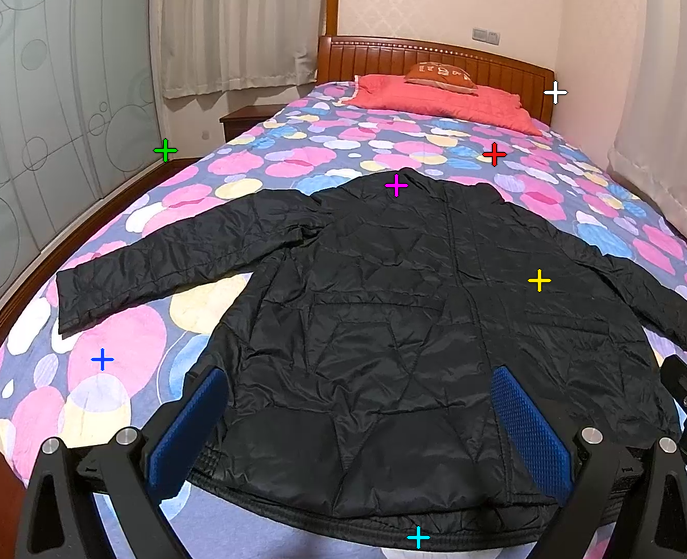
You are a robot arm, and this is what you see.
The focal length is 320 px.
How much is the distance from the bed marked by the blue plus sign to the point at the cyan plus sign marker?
approximately 367 mm

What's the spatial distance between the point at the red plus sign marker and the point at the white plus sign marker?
approximately 1238 mm

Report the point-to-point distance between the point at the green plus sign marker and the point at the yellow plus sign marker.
approximately 2731 mm

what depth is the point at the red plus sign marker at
approximately 837 mm

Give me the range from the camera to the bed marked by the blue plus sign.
approximately 285 mm

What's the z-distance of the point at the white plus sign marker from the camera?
approximately 1358 mm

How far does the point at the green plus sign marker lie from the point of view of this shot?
approximately 2175 mm

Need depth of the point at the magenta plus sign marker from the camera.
approximately 537 mm

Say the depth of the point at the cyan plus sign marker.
approximately 167 mm

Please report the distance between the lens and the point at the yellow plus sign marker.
approximately 388 mm

